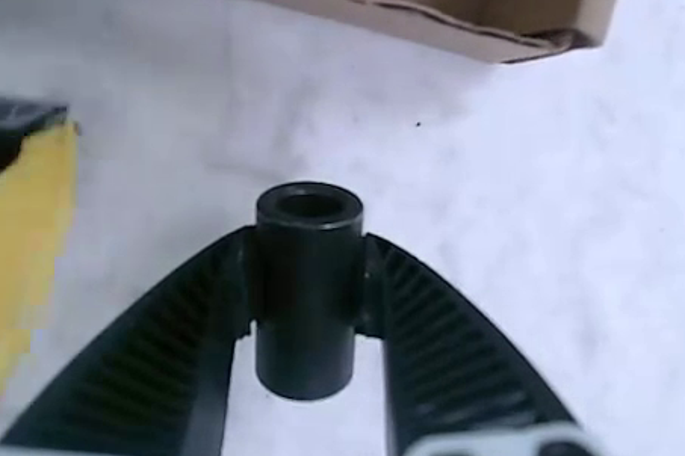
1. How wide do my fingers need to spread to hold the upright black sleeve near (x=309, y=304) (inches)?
0.8 inches
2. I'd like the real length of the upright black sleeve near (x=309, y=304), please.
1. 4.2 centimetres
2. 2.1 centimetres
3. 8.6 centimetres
1
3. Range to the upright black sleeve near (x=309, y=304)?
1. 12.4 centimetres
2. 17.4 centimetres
1
